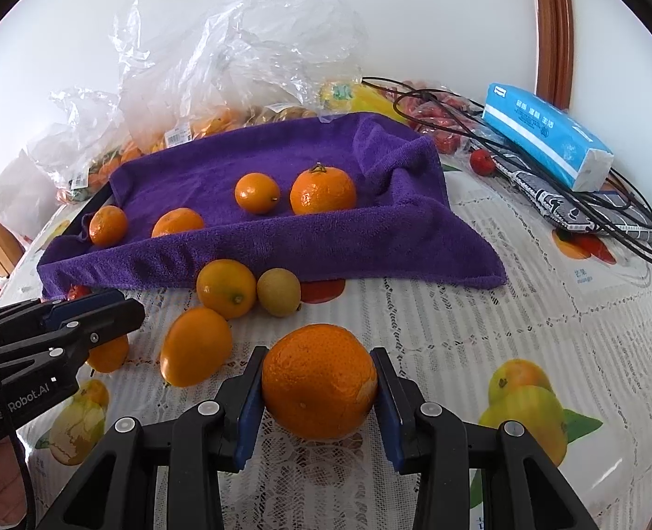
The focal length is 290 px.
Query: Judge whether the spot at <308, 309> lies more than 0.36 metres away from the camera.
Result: no
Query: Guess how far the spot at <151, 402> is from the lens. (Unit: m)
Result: 0.119 metres
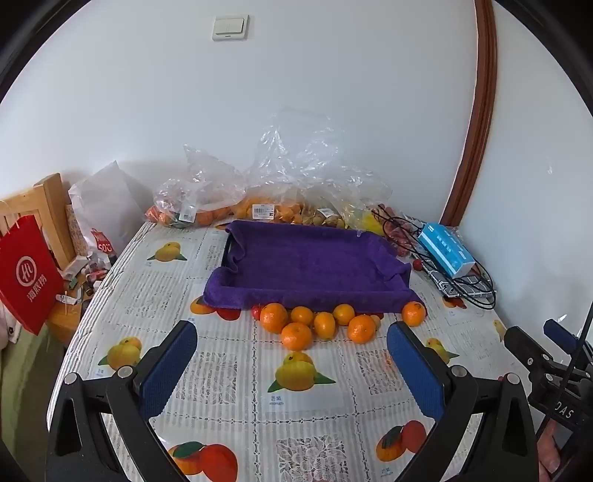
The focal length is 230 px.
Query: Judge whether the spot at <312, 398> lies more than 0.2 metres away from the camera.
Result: yes
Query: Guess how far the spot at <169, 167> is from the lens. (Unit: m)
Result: 0.560 metres
